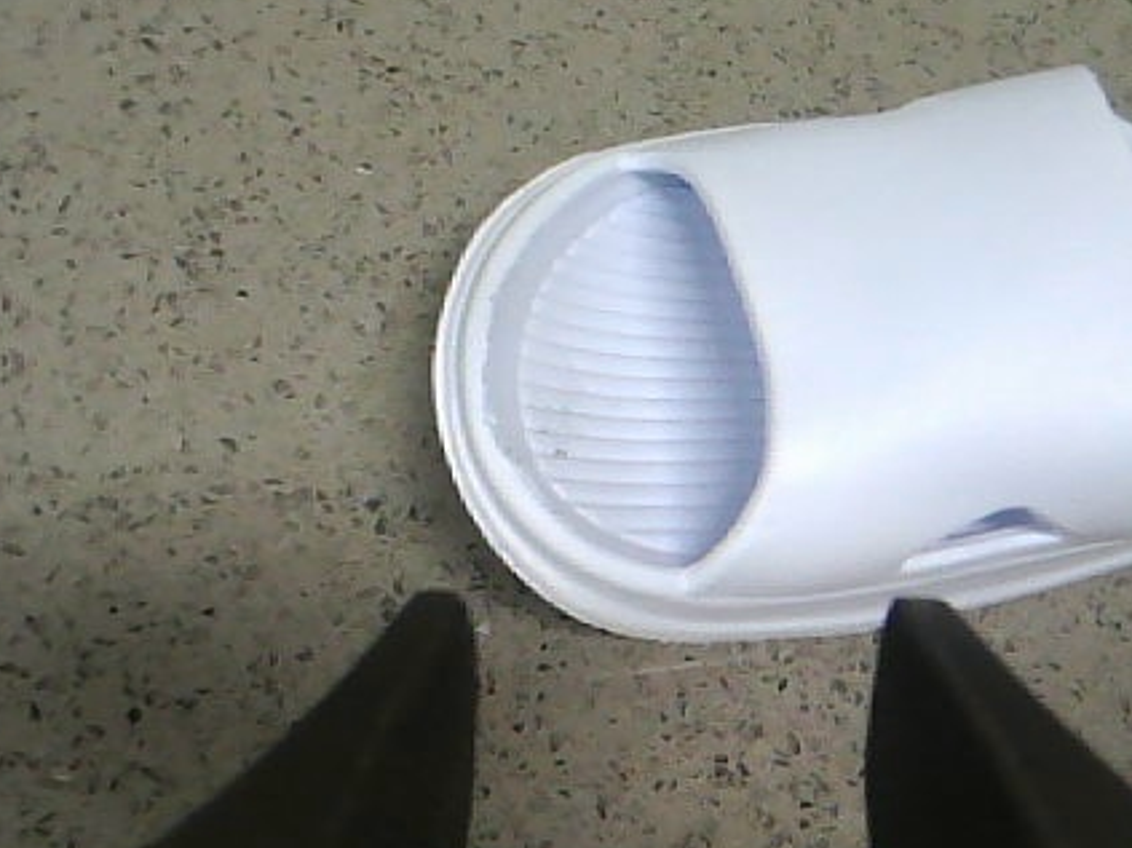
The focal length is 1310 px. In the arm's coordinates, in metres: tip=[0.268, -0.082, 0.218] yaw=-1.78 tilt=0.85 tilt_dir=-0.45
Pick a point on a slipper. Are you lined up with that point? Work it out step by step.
Slipper: at (996, 341)
Going straight down, the gripper lands at: (478, 812)
Gap right in the image ≈ 0.072 m
Gap up in the image ≈ 0.072 m
Image right, in the arm's axes = (cos(yaw), sin(yaw)) = (cos(-1.78), sin(-1.78)) = (-0.208, -0.978)
Image up, in the arm's axes = (-sin(yaw), cos(yaw)) = (0.978, -0.208)
Move = gap right × image right + gap up × image up = 0.072 × (-0.208, -0.978) + 0.072 × (0.978, -0.208) = (0.055, -0.085) m
Target = tip + move = (0.268, -0.082) + (0.055, -0.085) = (0.323, -0.167) m
Distance to move = √(0.055² + (-0.085)²) = 0.101 m
Lined up (within 0.02 m)? 0.101 ≥ 0.02, so no
